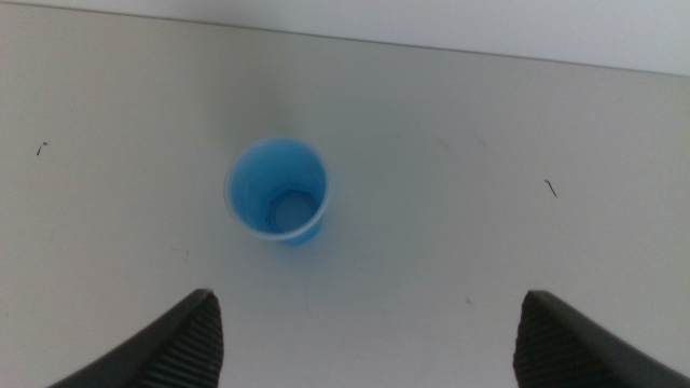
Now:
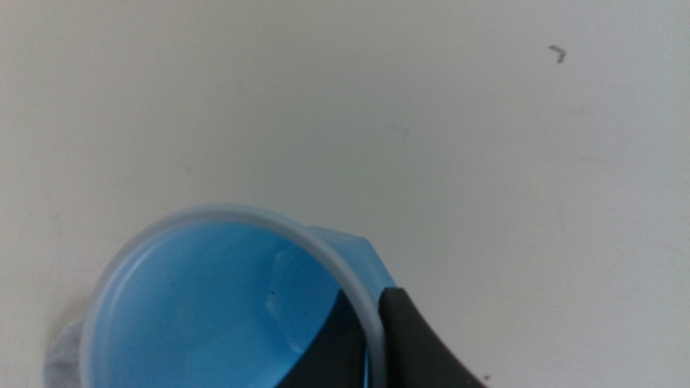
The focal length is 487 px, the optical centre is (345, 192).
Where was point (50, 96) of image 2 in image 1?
out of view
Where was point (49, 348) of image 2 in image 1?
out of view
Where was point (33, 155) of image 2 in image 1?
out of view
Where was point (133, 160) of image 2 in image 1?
out of view
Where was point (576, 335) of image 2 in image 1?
out of view
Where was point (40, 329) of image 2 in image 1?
out of view
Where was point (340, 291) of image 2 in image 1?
on the gripper
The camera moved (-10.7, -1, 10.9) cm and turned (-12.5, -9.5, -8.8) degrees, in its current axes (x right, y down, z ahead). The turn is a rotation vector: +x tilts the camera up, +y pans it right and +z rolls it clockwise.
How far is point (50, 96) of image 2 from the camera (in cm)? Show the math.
Match in image 1: out of view, so can't triangulate
Estimated depth ≈ 34.6 cm
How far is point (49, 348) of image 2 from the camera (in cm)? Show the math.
Match in image 1: out of view, so can't triangulate
Estimated depth ≈ 32.7 cm
